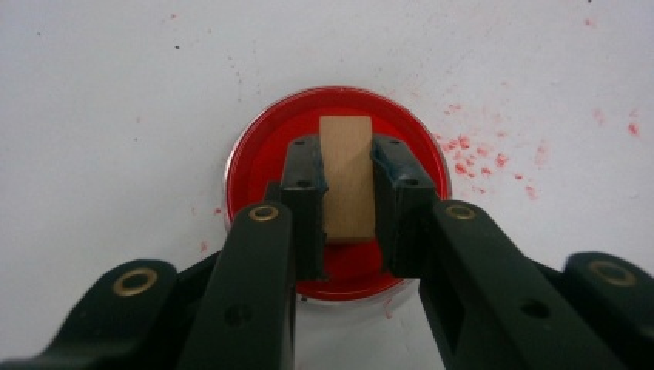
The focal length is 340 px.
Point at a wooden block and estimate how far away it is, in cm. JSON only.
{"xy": [346, 130], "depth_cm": 10.2}
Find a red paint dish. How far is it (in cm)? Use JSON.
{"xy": [287, 121], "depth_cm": 12.3}
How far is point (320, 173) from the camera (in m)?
0.088
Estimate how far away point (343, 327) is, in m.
0.117
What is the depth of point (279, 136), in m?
0.122
